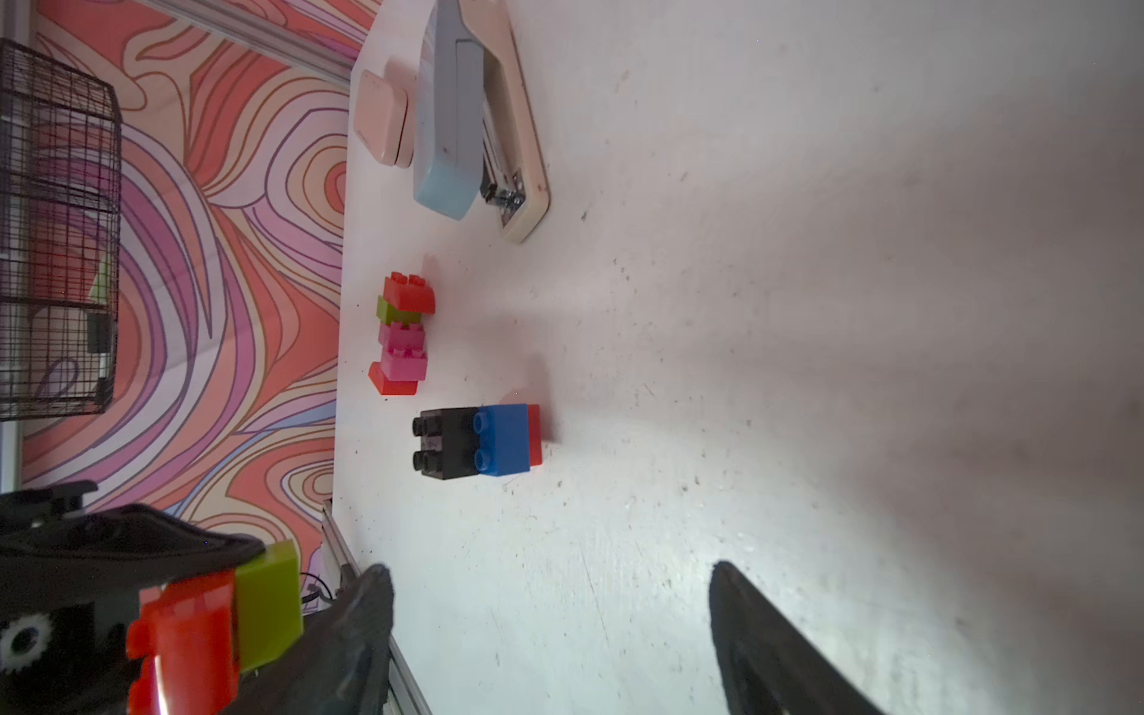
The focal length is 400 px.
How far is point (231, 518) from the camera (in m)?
0.661
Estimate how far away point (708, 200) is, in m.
0.151
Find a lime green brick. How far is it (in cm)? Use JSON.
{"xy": [268, 599], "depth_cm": 14.2}
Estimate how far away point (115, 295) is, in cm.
53.8
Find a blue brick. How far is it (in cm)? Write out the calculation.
Location: (502, 420)
Edge pixels: (480, 441), (529, 438)
Apparent span = √((529 − 480)² + (441 − 438)²) = 49 px
Real span ≈ 2.4 cm
Distance = focal length × real span / apparent span = 400 × 2.4 / 49 = 19.6 cm
